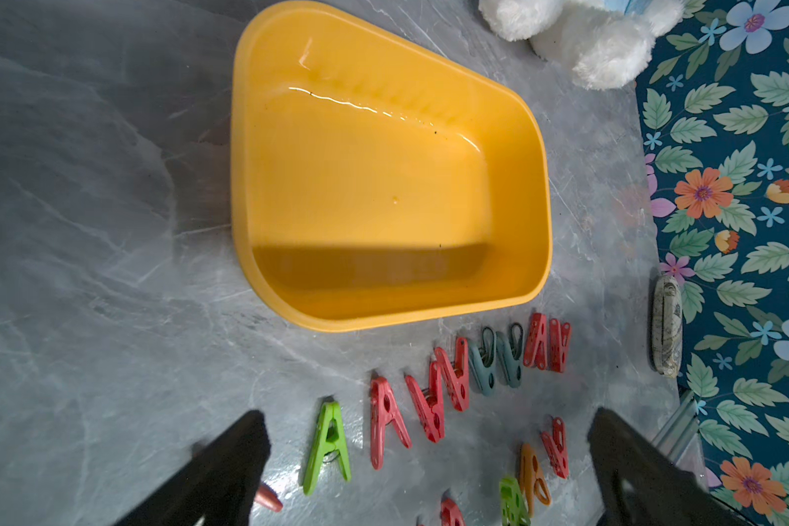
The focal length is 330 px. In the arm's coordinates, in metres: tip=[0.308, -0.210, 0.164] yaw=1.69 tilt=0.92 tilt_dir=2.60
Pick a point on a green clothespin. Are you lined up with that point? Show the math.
Green clothespin: at (330, 437)
Where the gripper would land if lowered vertically: (285, 364)
Error right in the image ≈ 0.032 m
Error up in the image ≈ -0.046 m
Image right, in the arm's axes = (cos(yaw), sin(yaw)) = (cos(1.69), sin(1.69)) = (-0.119, 0.993)
Image up, in the arm's axes = (-sin(yaw), cos(yaw)) = (-0.993, -0.119)
Move = error right * image right + error up * image up = 0.032 * (-0.119, 0.993) + (-0.046) * (-0.993, -0.119) = (0.042, 0.037) m
Goal = tip + move = (0.308, -0.210) + (0.042, 0.037) = (0.350, -0.173) m
Distance to move = sqrt(0.042^2 + 0.037^2) = 0.056 m
Lined up (within 0.02 m)? 0.056 >= 0.02, so no
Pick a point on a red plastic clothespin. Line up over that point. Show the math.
Red plastic clothespin: at (555, 441)
Where the gripper would land if lowered vertically: (285, 364)
Error right in the image ≈ 0.291 m
Error up in the image ≈ -0.102 m
Image right, in the arm's axes = (cos(yaw), sin(yaw)) = (cos(1.69), sin(1.69)) = (-0.119, 0.993)
Image up, in the arm's axes = (-sin(yaw), cos(yaw)) = (-0.993, -0.119)
Move = error right * image right + error up * image up = 0.291 * (-0.119, 0.993) + (-0.102) * (-0.993, -0.119) = (0.067, 0.301) m
Goal = tip + move = (0.308, -0.210) + (0.067, 0.301) = (0.375, 0.091) m
Distance to move = sqrt(0.067^2 + 0.301^2) = 0.308 m
Lined up already (within 0.02 m)? 0.308 >= 0.02, so no
